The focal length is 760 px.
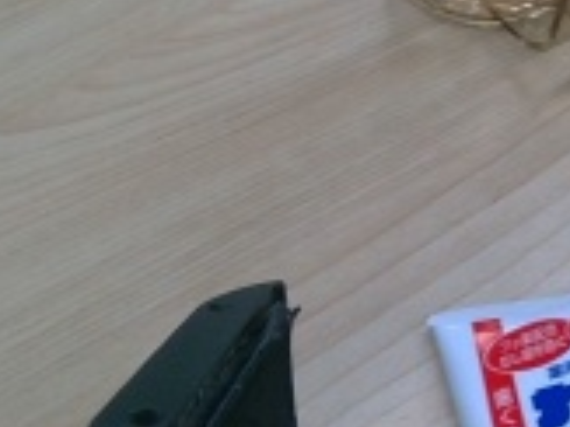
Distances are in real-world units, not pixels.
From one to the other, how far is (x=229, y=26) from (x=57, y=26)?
0.058 meters

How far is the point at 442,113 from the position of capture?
0.780 feet

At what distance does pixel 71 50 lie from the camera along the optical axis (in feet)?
0.910

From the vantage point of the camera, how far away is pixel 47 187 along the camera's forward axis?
0.252m

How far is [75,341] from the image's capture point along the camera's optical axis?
22.5cm

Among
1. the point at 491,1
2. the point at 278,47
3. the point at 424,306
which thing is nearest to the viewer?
the point at 424,306

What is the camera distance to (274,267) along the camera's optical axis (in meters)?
0.223

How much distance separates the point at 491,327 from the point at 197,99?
0.123 metres

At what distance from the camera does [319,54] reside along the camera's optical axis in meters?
0.258

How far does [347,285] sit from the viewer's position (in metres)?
0.216

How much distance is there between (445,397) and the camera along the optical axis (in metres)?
0.194

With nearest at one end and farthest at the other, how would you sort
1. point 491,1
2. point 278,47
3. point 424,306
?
point 424,306 < point 491,1 < point 278,47

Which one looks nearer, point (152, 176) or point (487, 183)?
point (487, 183)

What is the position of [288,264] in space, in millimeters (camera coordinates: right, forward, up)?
(2, 223, -15)

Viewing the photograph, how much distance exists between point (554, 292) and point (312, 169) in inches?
3.22

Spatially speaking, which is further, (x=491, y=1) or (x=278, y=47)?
(x=278, y=47)

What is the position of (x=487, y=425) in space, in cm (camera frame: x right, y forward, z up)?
(4.8, 17.3, -5.1)

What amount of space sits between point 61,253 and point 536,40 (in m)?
0.160

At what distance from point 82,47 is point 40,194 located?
2.21 inches

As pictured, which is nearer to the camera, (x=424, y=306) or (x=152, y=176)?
(x=424, y=306)

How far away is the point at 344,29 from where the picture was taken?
10.29 inches

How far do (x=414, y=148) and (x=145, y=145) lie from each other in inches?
3.29

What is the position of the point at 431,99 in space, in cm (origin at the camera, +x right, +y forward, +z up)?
(4.7, 24.1, 3.6)
